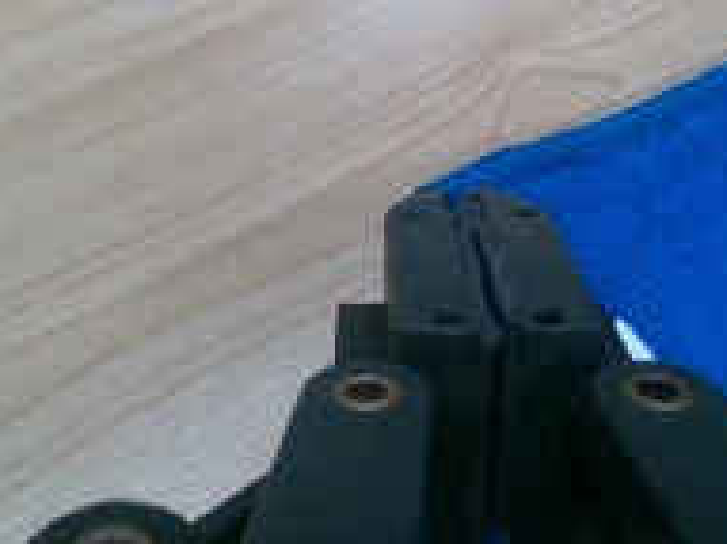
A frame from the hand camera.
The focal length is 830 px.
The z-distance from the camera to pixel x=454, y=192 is 0.144 metres.
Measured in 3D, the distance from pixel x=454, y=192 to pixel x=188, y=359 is 0.053 metres.
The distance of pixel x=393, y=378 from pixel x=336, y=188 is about 0.078 metres.
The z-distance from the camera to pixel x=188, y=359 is 0.135 metres.
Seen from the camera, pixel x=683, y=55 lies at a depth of 0.167 metres.
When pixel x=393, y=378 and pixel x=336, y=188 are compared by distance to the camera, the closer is pixel x=393, y=378.
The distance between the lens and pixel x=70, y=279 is 0.141 metres.
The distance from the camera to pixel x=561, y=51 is 0.166 metres.
